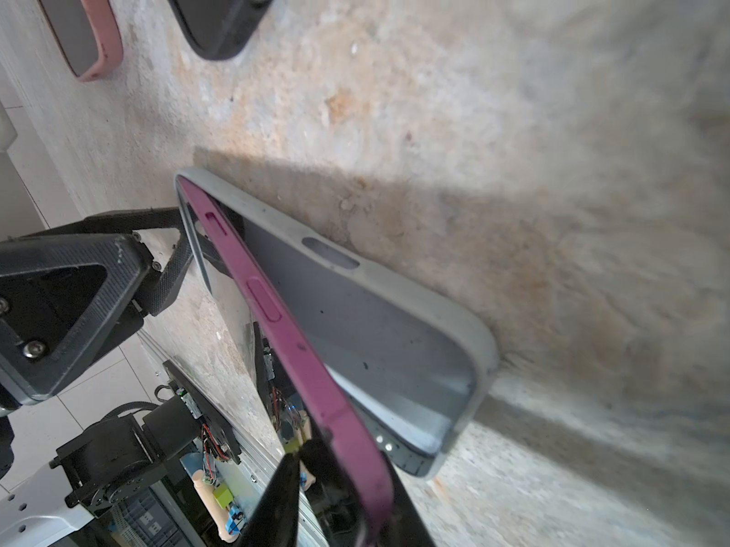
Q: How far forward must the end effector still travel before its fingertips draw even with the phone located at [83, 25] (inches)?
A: Looks like 4.6in.
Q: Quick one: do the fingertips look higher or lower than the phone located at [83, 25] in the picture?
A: In the picture, the fingertips appear lower than the phone located at [83, 25].
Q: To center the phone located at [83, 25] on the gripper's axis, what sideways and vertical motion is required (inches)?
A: Go 4.3in to the left and 5.0in up.
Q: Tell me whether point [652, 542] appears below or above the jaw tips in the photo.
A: Point [652, 542] appears below the jaw tips in the photo.
